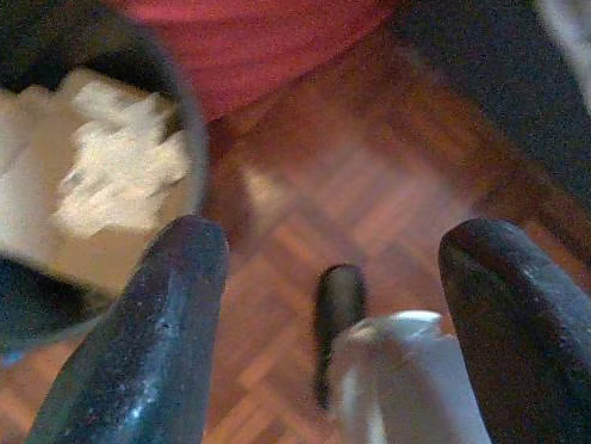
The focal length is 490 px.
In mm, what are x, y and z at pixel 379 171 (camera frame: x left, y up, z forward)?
(-114, 70, 667)

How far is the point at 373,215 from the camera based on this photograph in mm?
663

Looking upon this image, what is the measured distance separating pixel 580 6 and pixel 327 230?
15.02 inches

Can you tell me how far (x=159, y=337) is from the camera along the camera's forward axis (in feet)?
0.207

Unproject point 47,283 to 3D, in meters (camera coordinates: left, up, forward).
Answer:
(0.258, -0.063, 0.497)

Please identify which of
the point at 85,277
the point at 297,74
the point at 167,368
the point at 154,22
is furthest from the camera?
the point at 297,74

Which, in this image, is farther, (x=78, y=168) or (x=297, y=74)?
(x=297, y=74)

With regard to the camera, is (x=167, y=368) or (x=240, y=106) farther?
(x=240, y=106)

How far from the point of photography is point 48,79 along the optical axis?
1.679ft

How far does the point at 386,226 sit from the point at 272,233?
157 mm

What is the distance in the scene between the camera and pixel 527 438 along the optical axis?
6.9 cm

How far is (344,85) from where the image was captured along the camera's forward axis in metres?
0.675

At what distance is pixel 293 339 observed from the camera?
649 millimetres

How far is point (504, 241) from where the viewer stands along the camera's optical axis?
0.085 m

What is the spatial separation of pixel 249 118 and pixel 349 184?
0.166 metres

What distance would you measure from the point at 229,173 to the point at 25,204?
10.08 inches

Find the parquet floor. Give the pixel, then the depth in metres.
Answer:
(392, 207), 0.664 metres

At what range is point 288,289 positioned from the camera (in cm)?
65.4
